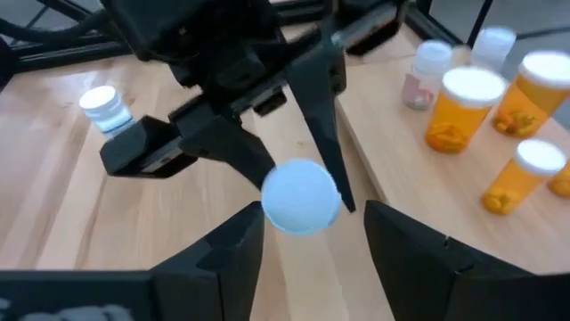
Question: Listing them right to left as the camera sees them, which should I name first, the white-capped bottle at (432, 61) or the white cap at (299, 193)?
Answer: The white-capped bottle.

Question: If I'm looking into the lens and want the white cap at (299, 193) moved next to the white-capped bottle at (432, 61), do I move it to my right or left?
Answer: Left.

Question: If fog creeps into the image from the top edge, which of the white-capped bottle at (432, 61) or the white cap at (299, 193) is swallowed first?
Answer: The white-capped bottle.

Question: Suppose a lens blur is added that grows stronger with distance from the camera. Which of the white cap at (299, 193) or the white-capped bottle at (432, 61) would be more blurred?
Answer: The white-capped bottle.

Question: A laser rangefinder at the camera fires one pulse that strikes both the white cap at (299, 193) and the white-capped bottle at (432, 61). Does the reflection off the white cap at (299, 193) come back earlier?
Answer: Yes.

